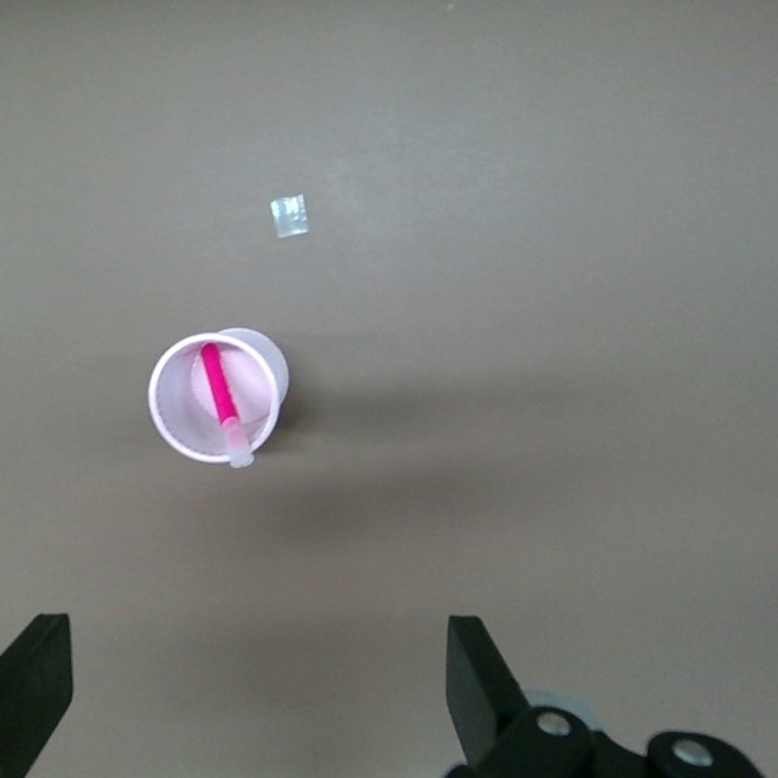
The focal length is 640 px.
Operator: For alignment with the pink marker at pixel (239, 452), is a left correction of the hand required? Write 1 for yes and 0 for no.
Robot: 1
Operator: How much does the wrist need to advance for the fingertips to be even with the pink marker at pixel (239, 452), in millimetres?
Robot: 271
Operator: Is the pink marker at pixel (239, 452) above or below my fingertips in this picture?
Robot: above
